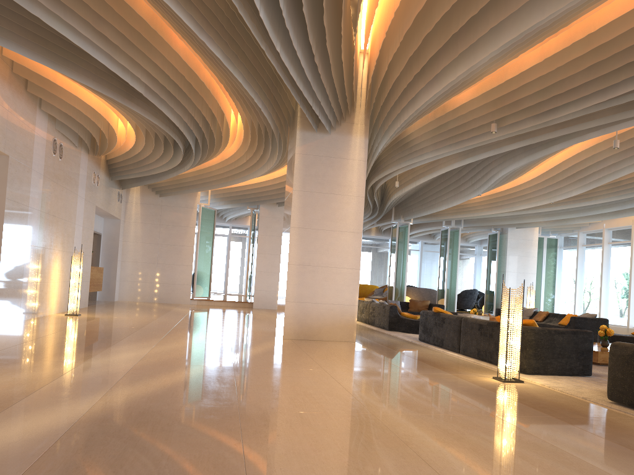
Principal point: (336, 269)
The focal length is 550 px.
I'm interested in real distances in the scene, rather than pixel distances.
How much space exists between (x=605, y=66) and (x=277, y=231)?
1332cm

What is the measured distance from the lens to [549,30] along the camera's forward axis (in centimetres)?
596

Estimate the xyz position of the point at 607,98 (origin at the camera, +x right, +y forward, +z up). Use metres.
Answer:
(3.41, 6.90, 2.15)

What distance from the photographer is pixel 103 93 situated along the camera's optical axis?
820 centimetres

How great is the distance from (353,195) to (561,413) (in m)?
5.67

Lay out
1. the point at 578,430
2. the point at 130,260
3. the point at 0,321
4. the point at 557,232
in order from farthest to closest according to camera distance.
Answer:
the point at 557,232, the point at 130,260, the point at 0,321, the point at 578,430

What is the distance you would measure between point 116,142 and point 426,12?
895 centimetres

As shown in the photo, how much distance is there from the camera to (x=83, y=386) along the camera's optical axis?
174 inches

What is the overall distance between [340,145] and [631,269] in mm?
12548

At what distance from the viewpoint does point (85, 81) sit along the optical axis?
24.9ft

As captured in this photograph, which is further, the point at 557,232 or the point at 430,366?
the point at 557,232

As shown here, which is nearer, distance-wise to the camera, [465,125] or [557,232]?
[465,125]

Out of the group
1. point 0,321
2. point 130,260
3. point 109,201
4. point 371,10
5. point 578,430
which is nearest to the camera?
point 578,430

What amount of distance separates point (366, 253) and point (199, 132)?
56.7 ft

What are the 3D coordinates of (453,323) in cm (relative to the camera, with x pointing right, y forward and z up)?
(186, 871, -87)

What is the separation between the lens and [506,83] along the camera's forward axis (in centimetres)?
782

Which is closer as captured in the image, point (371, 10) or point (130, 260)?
point (371, 10)

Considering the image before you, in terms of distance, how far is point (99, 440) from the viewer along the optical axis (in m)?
3.05

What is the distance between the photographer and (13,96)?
27.5 feet

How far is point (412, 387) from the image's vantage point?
535 cm

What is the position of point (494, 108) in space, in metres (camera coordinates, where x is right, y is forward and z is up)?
(2.40, 8.31, 2.43)

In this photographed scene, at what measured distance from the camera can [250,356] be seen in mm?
6786

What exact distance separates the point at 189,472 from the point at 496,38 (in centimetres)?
515
